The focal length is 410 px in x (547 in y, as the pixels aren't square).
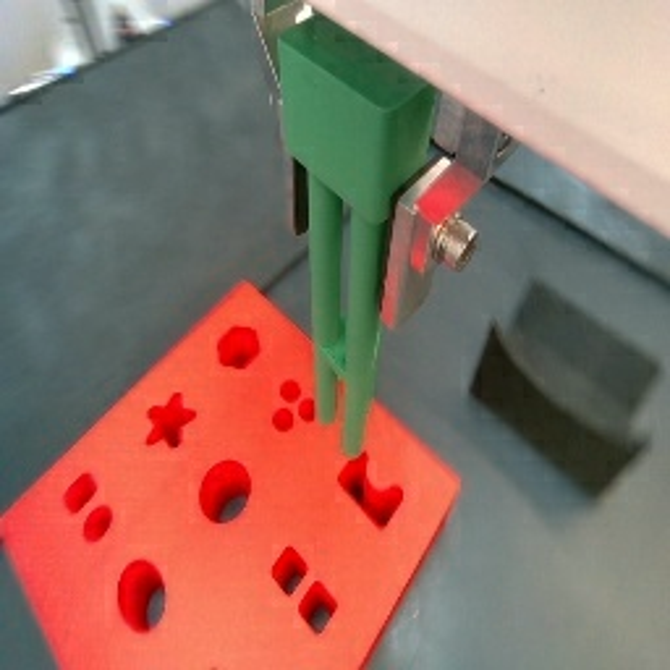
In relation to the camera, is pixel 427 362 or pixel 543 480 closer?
pixel 543 480

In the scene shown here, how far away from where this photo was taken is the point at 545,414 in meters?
0.320

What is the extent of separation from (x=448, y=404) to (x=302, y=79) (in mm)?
303

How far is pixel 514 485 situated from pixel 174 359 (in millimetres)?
291

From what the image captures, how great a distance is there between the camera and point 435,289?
0.437 m

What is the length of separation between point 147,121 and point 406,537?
34.6 cm

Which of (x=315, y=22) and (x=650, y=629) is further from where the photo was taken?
(x=650, y=629)

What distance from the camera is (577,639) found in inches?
11.05

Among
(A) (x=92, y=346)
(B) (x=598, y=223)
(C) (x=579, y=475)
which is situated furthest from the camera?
(B) (x=598, y=223)

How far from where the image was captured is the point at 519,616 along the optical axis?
0.946 ft

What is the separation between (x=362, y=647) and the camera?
0.783ft

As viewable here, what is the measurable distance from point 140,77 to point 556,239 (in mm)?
455

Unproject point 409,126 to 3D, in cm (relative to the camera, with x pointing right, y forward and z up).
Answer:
(2.1, 10.2, 4.0)

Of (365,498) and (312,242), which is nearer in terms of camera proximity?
(312,242)

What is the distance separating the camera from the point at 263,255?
1.421ft

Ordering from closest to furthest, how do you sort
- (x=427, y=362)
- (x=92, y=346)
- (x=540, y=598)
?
(x=540, y=598) → (x=92, y=346) → (x=427, y=362)

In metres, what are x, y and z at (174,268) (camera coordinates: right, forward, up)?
(-0.145, 0.387, 0.049)

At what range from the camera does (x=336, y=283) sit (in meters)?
0.159

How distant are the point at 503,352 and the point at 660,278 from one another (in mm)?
243

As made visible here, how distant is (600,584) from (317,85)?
1.095 feet

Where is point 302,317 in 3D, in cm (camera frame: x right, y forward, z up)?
(-2.6, 42.4, 1.5)

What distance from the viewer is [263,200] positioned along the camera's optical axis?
433 millimetres

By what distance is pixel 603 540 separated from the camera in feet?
1.021
